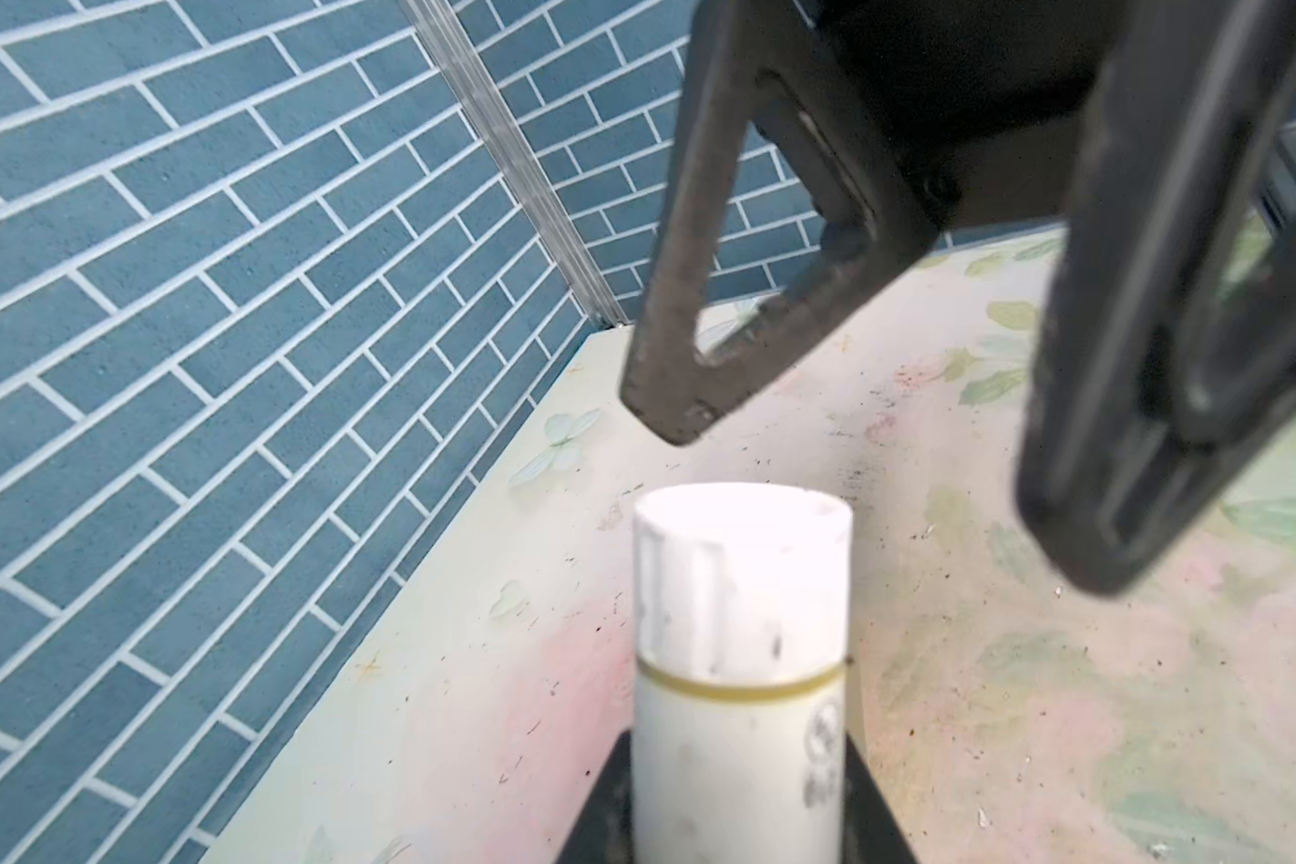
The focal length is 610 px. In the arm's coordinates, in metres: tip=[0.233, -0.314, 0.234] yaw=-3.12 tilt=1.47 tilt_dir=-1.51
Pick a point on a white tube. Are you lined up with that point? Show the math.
White tube: pixel (738, 653)
Spot straight below the gripper: below the image
Gap right in the image ~ 0.017 m
Gap up in the image ~ -0.013 m, ignoring height (the point only appears above the landing spot because of the viewpoint)
Image right, in the arm's axes = (cos(yaw), sin(yaw)) = (cos(-3.12), sin(-3.12)) = (-1.000, -0.022)
Image up, in the arm's axes = (-sin(yaw), cos(yaw)) = (0.022, -1.000)
Move = gap right * image right + gap up * image up = 0.017 * (-1.000, -0.022) + (-0.013) * (0.022, -1.000) = (-0.017, 0.013) m
New position = tip + move = (0.233, -0.314) + (-0.017, 0.013) = (0.216, -0.301) m
Length of the move = sqrt((-0.017)**2 + 0.013**2) = 0.021 m
Lined up (within 0.02 m)? 0.021 >= 0.02, so no
